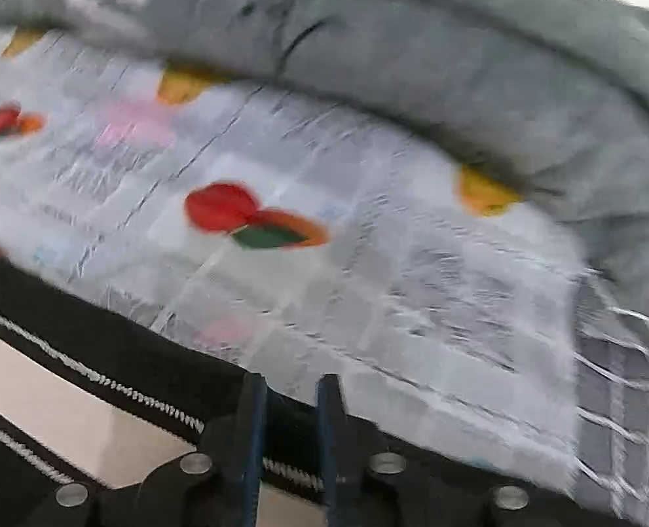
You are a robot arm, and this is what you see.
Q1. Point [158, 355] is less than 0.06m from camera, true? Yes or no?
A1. No

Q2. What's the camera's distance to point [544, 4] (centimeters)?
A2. 17.1cm

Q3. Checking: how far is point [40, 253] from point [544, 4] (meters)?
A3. 0.312m

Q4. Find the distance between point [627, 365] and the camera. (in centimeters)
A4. 20.3cm

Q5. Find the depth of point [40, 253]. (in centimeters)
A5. 17.6cm

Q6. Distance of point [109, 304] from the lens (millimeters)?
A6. 167mm

